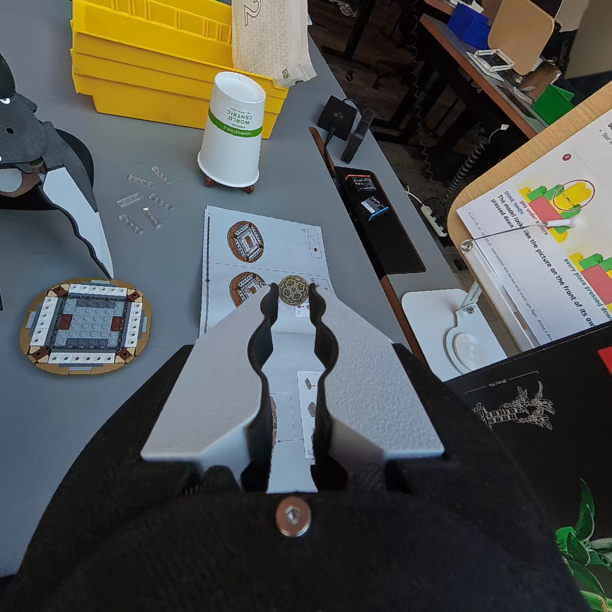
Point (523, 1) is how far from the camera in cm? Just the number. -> 146.4
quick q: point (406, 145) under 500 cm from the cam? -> yes
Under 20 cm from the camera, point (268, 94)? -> no
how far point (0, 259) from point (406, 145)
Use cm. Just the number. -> 277.2
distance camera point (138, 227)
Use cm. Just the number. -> 35.6
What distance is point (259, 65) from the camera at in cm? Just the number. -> 46.7
